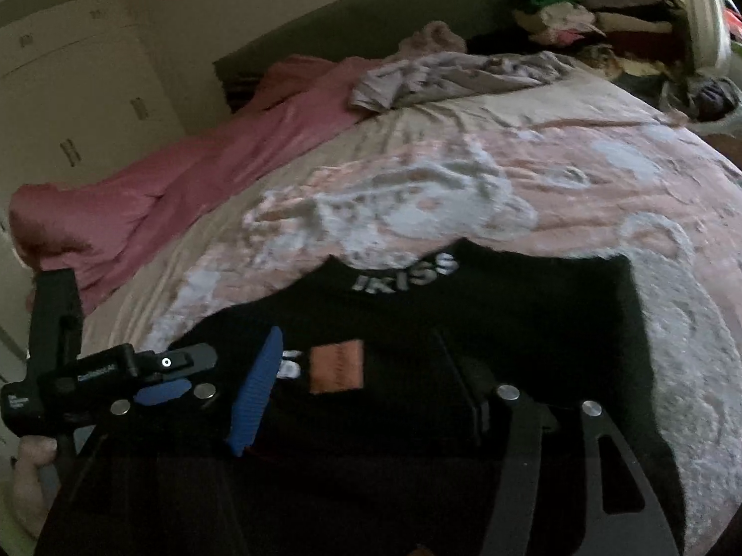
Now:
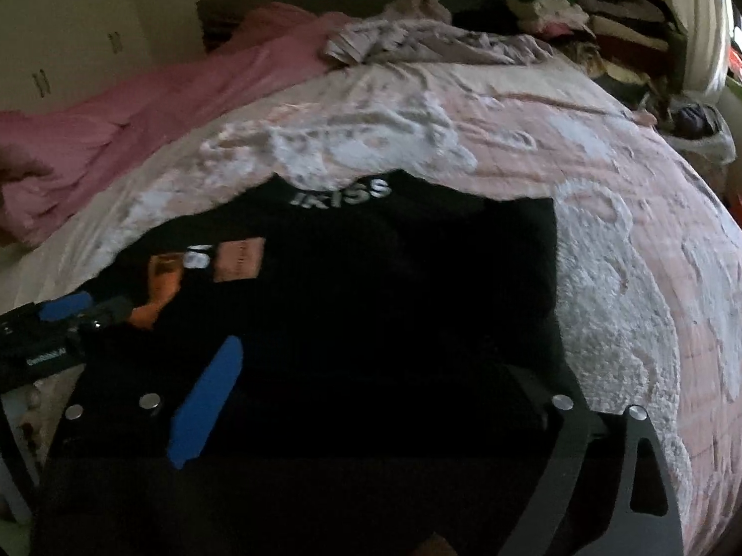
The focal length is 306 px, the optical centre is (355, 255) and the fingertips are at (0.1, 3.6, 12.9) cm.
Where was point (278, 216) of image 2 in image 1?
[345, 304]
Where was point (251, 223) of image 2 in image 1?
[315, 314]
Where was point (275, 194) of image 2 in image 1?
[335, 279]
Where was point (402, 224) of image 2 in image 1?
[479, 303]
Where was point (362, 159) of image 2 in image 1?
[418, 225]
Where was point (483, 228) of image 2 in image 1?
[563, 294]
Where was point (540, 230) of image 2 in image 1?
[617, 288]
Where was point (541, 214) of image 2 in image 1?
[617, 272]
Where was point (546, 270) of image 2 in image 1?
[628, 332]
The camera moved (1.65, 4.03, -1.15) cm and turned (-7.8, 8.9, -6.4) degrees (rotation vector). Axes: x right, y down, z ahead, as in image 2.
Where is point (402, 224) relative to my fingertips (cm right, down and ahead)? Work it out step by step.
Same point in image 1: (479, 303)
Lens distortion: too large to triangulate
Depth by eye ~ 24.5 cm
Right of the camera = (x - centre x) * depth / focal length = (402 - 355) * 24.5 / 306 = 3.8 cm
Down from the camera = (y - centre y) * depth / focal length = (224 - 255) * 24.5 / 306 = -2.5 cm
Offset = (right, down, depth) - fingertips = (3.8, -2.5, 24.5) - (0.1, 3.6, 12.9) = (3.7, -6.1, 11.6) cm
Would closing now pinch that exact spot? no
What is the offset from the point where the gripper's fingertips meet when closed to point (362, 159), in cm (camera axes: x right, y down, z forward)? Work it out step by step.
Same point in image 1: (418, 225)
Lens distortion: too large to triangulate
Depth by eye ~ 35.2 cm
Right of the camera ~ 0.8 cm
Down from the camera ~ -11.5 cm
Offset = (right, down, depth) - fingertips = (0.8, -11.5, 35.2) - (0.1, 3.6, 12.9) = (0.7, -15.1, 22.3) cm
Would closing now pinch that exact spot? no
